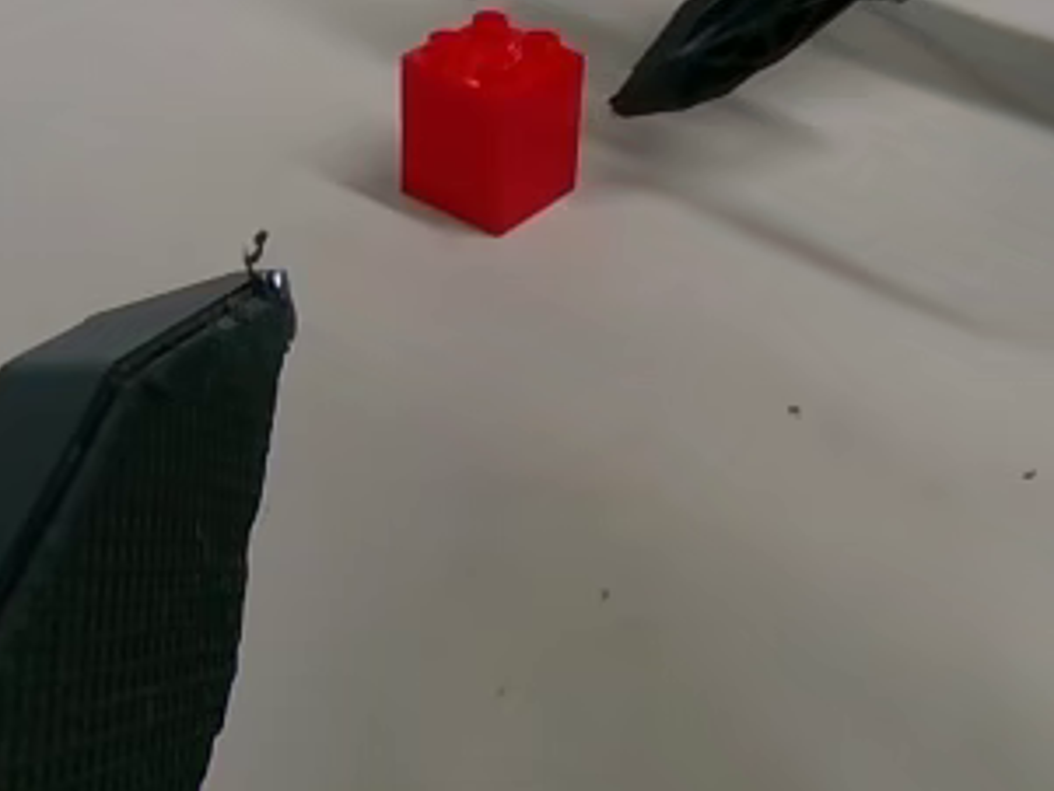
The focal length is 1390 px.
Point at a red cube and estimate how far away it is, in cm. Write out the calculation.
Pixel: (491, 89)
Opposite edges: (493, 12), (493, 232)
Size in pixels = 232 - 12 = 220 px
Real size: about 5.1 cm
Depth = focal length * real size / size in pixels = 1390 * 5.1 / 220 = 32.2 cm
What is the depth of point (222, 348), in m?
0.09
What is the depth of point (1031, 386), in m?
0.29
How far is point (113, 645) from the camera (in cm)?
7.0
